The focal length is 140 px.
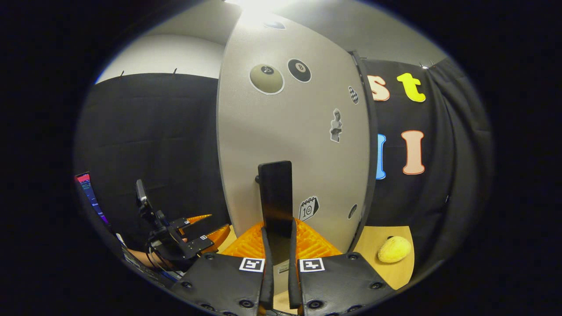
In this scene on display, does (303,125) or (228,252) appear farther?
(303,125)

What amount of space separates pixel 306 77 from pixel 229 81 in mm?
114

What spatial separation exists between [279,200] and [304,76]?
0.185m

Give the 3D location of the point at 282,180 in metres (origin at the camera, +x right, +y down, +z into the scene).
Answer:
(0.001, 0.018, 0.113)

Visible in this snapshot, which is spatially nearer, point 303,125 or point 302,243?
point 302,243

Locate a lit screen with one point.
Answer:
(90, 193)

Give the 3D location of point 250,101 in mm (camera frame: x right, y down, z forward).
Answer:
(-31, -67, 123)

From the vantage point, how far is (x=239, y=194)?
12.1 cm

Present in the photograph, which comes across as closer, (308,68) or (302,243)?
(302,243)

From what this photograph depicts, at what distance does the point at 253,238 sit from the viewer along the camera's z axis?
9.8cm

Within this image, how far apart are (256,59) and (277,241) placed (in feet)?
0.723

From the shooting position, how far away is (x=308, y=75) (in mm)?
167

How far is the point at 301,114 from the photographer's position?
0.163 m

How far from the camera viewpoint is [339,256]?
0.062m

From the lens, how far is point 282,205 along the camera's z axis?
0.115m

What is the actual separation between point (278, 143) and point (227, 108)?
6.6 centimetres

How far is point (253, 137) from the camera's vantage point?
0.130m

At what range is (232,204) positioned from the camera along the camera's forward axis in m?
0.117
